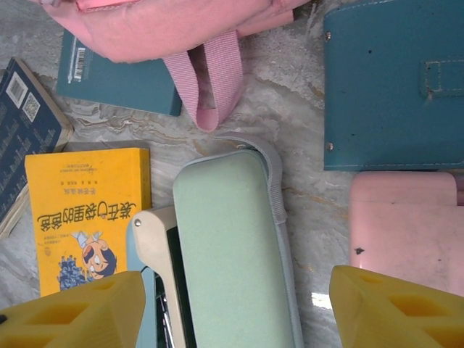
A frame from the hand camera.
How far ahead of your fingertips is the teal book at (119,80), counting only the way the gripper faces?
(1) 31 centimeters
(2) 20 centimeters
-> 2
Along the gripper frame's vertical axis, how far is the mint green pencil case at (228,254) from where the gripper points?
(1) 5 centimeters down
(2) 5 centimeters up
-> 1
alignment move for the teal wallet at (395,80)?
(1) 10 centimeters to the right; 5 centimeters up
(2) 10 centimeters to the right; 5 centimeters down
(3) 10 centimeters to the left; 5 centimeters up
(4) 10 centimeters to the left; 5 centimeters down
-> 1
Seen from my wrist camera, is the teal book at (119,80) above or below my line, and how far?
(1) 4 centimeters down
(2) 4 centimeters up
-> 2
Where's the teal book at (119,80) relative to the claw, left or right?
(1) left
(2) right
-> 1
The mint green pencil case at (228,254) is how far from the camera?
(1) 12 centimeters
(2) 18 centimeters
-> 2
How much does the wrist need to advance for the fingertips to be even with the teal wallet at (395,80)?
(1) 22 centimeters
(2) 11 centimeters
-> 2
